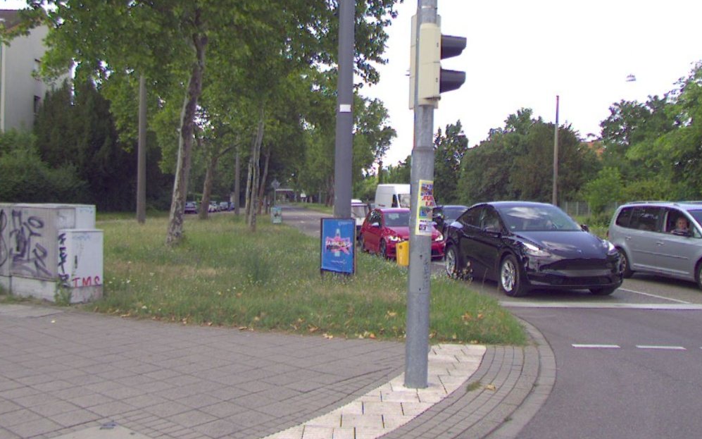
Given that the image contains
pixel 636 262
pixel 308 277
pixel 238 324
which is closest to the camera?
pixel 238 324

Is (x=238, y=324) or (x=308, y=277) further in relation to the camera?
(x=308, y=277)

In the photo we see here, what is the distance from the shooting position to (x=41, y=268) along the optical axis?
10.4 m

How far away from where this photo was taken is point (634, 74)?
37.3m

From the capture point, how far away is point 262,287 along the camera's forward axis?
11.0 meters

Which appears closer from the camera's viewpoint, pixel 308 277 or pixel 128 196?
pixel 308 277

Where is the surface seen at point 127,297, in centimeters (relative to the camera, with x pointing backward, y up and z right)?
(-978, -106, -318)

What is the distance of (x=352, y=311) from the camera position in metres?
8.93

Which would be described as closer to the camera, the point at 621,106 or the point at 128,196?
the point at 128,196

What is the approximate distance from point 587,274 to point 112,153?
43.9 m

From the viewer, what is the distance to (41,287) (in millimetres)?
10472

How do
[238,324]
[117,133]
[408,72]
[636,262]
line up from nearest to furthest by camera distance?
[238,324] → [636,262] → [408,72] → [117,133]

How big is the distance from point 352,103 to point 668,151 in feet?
93.0

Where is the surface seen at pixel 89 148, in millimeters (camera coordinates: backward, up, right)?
(-48644, 4863, -18618)

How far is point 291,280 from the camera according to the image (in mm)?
12029

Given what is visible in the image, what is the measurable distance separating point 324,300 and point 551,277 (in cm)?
426

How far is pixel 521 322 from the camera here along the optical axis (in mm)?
8616

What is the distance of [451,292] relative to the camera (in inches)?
411

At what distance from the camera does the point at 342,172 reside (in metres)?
12.0

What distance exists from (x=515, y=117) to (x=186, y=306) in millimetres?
70709

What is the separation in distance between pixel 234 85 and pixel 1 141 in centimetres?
2559

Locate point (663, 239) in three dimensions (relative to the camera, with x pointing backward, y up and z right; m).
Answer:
(-14.21, -0.38, 6.16)

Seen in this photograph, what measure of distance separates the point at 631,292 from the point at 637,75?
27.8 metres
